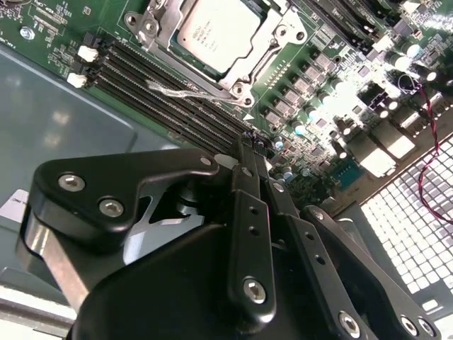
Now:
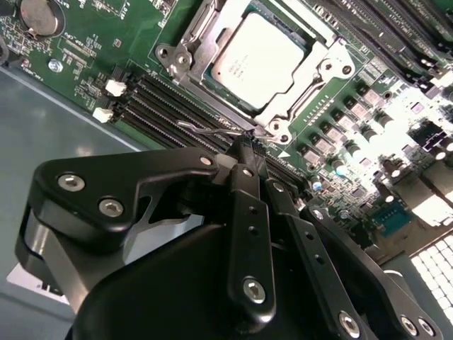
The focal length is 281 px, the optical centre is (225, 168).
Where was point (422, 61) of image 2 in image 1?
[365, 27]
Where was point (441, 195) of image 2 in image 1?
[384, 149]
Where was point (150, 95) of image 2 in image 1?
[121, 61]
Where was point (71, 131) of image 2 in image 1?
[47, 97]
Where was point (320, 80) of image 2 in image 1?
[277, 45]
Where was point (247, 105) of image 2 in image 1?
[212, 69]
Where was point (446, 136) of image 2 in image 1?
[387, 96]
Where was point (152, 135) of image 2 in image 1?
[125, 101]
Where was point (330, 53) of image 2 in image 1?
[284, 20]
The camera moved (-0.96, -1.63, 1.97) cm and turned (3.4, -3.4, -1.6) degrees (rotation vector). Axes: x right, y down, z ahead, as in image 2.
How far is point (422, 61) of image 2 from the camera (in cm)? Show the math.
In image 1: (365, 27)
Lens distortion: small
With the camera's turn undone = (365, 27) rotated by (-3.4, 3.4, 1.6) degrees = (386, 47)
Parallax in x = 386 − 422 = -36 px
Pixels from centre = 386 − 225 = 161 px
Depth = (focal length × move right − pixels from centre × move ahead) ÷ parallax = (281 × (-0.96) − 161 × 1.97) ÷ (-36) = (-269.76 − 317.17) ÷ (-36) = -586.93 ÷ (-36) = 16.3 cm
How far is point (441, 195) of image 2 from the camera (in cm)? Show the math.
In image 1: (384, 149)
Lens distortion: small
With the camera's turn undone = (384, 149) rotated by (-3.4, 3.4, 1.6) degrees = (407, 170)
Parallax in x = 407 − 441 = -34 px
Pixels from centre = 407 − 225 = 182 px
Depth = (focal length × move right − pixels from centre × move ahead) ÷ parallax = (281 × (-0.96) − 182 × 1.97) ÷ (-34) = (-269.76 − 358.54) ÷ (-34) = -628.3 ÷ (-34) = 18.5 cm
